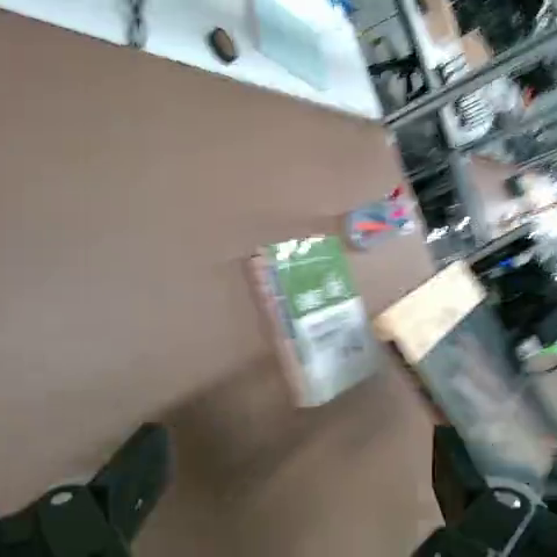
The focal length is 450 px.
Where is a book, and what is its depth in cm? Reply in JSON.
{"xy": [326, 345], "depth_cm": 66.3}
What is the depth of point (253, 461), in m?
0.556
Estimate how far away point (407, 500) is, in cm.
79.0
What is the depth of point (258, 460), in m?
0.561
